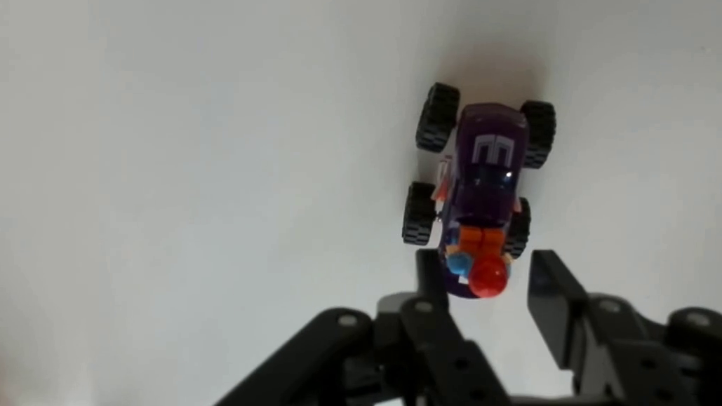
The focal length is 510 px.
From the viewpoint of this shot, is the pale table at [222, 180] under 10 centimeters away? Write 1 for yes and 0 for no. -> 0
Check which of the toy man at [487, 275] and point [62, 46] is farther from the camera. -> point [62, 46]
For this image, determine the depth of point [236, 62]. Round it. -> approx. 23 centimeters
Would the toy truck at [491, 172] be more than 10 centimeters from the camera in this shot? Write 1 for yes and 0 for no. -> 1
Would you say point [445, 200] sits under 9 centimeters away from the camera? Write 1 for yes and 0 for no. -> 0
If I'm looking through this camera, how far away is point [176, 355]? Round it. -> approx. 28 centimeters
